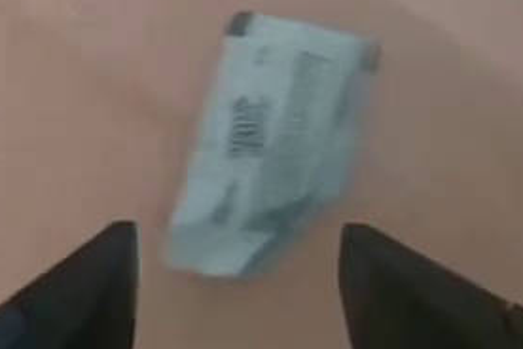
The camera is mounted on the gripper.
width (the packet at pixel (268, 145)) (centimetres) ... 3.7
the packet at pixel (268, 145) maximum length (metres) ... 0.060
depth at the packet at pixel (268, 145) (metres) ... 0.138
